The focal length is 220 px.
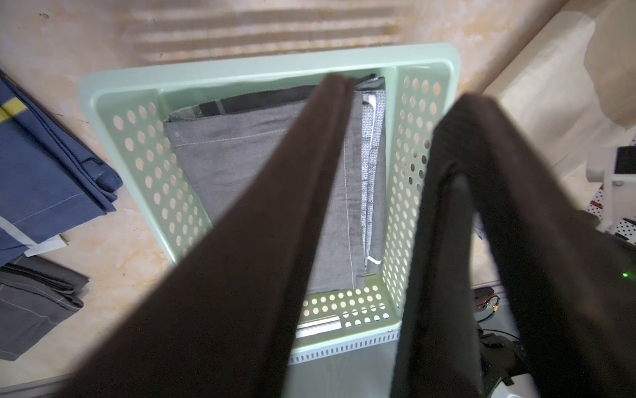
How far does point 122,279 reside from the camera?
0.786 ft

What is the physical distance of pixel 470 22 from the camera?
22.1 cm

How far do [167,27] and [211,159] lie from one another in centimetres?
10.6

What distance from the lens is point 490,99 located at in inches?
3.01

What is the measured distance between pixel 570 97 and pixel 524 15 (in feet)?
0.322

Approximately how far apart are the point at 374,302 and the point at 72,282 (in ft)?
1.129

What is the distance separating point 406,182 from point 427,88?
0.291 ft

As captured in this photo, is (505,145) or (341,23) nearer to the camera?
(505,145)

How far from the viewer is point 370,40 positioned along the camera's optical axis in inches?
8.52

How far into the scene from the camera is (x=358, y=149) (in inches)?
9.20

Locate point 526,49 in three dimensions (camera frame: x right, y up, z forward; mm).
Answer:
(213, 139, 225)

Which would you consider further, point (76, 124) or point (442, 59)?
point (76, 124)

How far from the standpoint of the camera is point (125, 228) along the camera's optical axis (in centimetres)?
24.6

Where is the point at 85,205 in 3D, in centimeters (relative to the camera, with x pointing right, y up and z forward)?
(-23.8, -0.9, 22.9)

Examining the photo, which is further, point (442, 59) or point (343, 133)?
point (442, 59)

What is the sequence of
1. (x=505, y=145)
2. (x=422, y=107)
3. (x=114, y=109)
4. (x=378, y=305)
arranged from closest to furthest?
1. (x=505, y=145)
2. (x=114, y=109)
3. (x=422, y=107)
4. (x=378, y=305)

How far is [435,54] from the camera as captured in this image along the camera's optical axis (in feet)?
0.520

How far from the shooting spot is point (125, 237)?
0.803ft

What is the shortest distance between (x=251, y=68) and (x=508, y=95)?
253 mm

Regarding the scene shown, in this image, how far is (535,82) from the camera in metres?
0.225

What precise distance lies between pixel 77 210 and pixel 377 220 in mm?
330

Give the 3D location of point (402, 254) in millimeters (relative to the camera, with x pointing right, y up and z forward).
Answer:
(103, -65, 266)

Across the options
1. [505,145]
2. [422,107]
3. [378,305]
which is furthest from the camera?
[378,305]
